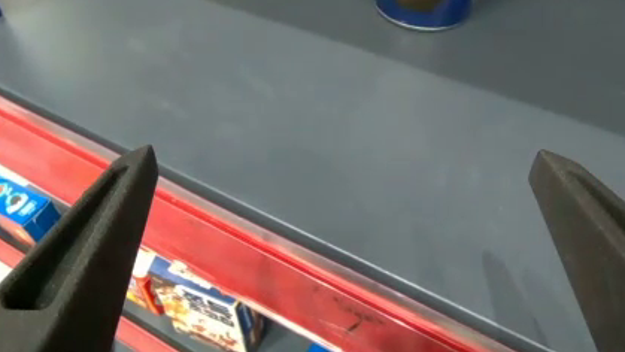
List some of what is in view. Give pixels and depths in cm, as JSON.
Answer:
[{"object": "grey shelf", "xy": [331, 105], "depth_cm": 29.5}]

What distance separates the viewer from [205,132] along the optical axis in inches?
11.18

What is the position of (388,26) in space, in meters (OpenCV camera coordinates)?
(0.052, -0.102, 0.333)

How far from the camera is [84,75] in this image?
0.31 m

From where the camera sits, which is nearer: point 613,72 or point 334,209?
point 334,209

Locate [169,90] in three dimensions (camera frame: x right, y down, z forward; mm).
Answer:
(-89, -53, 304)

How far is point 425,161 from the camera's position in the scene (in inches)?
10.80

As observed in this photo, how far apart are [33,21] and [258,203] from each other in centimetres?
23.0

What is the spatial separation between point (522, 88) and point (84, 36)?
293mm

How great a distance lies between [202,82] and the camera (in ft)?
1.00

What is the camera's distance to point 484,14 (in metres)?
0.34

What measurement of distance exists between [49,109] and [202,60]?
0.322 feet

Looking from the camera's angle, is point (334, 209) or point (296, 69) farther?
point (296, 69)

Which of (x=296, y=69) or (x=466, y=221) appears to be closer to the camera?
(x=466, y=221)

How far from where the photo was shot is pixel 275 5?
0.35 meters

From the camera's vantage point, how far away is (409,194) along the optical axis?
0.26 meters

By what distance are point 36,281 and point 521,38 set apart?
1.081 ft

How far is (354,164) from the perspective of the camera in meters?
0.27
